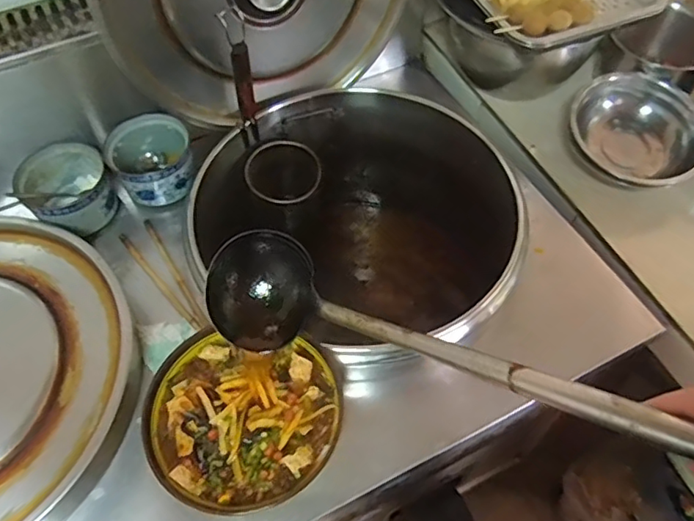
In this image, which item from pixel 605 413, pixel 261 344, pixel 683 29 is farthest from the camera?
pixel 683 29

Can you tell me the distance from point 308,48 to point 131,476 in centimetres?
64.0

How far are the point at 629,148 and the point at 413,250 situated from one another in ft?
1.321

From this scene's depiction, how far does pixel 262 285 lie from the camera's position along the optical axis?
2.048 feet

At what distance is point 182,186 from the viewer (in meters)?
0.854

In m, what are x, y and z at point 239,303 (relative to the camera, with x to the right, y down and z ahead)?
(-0.116, 0.046, 0.617)

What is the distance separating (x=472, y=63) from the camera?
0.967 meters

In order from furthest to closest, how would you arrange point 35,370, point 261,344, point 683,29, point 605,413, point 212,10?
1. point 683,29
2. point 212,10
3. point 35,370
4. point 261,344
5. point 605,413

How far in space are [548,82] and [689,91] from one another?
0.210 meters

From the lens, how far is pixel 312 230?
1.095 m

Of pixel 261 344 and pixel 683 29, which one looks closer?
pixel 261 344

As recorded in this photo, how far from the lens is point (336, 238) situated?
3.625 ft

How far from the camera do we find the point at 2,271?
2.514 feet

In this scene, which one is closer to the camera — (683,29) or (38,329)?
(38,329)

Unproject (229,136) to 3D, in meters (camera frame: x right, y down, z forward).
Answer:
(-0.186, -0.197, 0.910)

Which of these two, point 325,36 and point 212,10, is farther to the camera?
point 325,36

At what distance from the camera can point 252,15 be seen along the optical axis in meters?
0.799

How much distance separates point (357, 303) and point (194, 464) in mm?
525

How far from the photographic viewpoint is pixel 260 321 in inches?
24.61

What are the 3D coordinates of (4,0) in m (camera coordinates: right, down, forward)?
(-0.468, -0.355, 0.784)

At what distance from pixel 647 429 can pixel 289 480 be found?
0.344 metres

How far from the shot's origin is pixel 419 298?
1.078 metres

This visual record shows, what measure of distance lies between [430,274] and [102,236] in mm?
573
